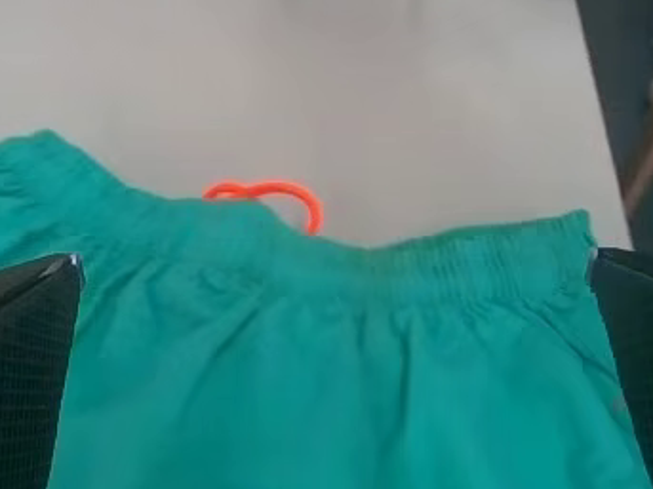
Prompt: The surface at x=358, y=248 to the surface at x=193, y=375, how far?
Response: I'd say 80 mm.

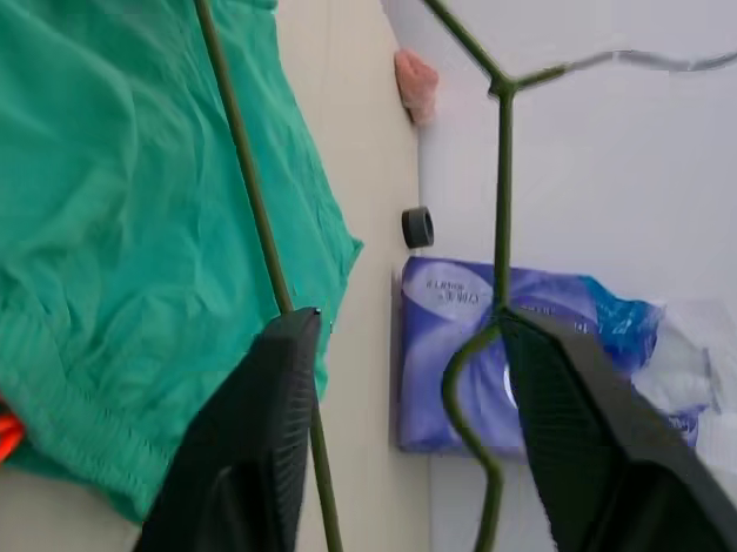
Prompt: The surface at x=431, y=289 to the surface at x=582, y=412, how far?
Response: I'd say 503 mm.

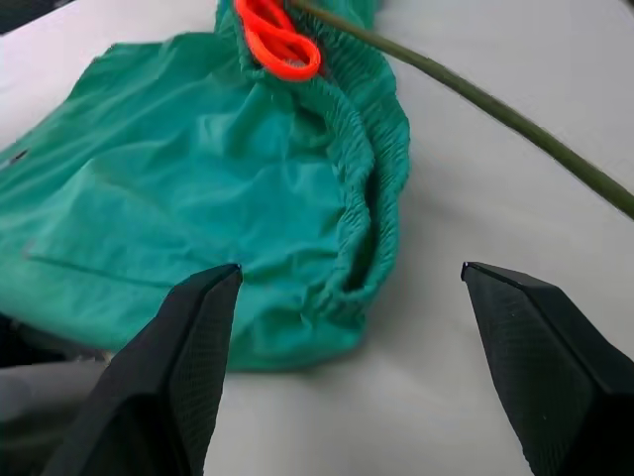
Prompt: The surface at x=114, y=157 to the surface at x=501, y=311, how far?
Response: I'd say 203 mm.

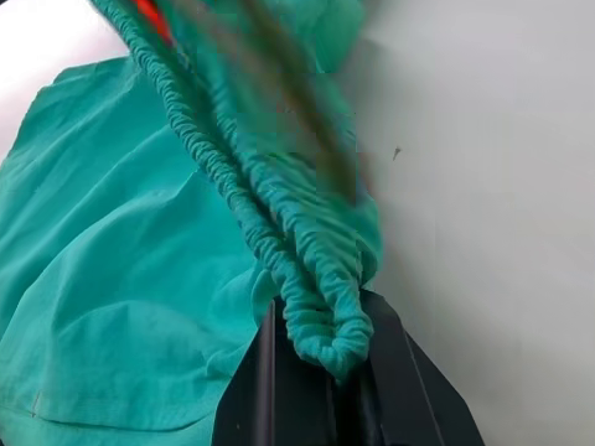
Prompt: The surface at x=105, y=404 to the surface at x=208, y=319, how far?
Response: I'd say 36 mm.

